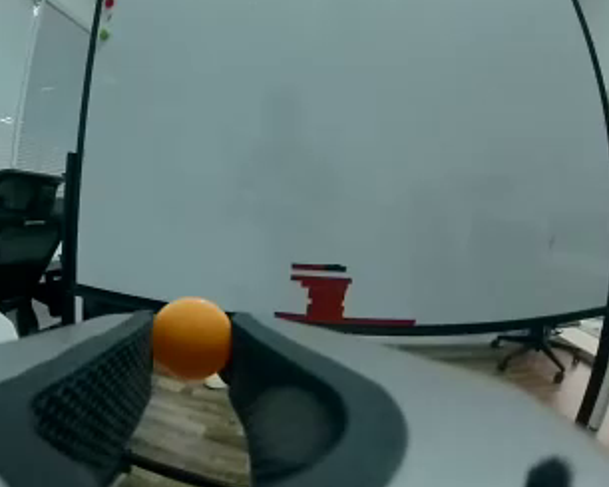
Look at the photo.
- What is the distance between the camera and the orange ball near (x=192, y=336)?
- The camera is 10.8 cm from the orange ball near (x=192, y=336).
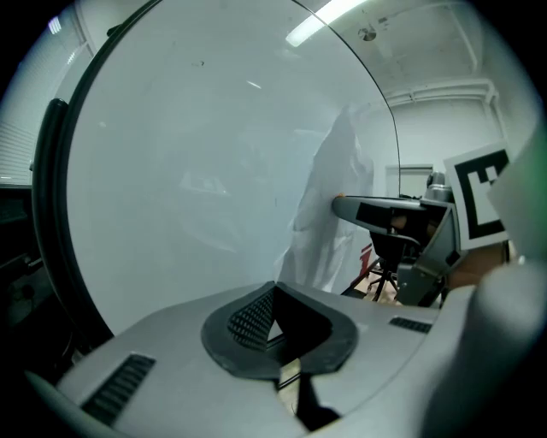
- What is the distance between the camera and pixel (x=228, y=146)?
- The camera is 10.1 cm from pixel (x=228, y=146).
